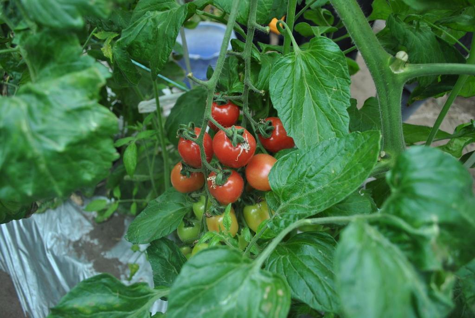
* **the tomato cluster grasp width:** 0.079 meters
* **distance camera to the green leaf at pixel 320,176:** 0.328 meters
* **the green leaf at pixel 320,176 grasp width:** 0.043 meters
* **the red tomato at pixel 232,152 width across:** 0.031 meters
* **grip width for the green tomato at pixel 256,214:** 0.025 meters
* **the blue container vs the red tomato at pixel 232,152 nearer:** the red tomato
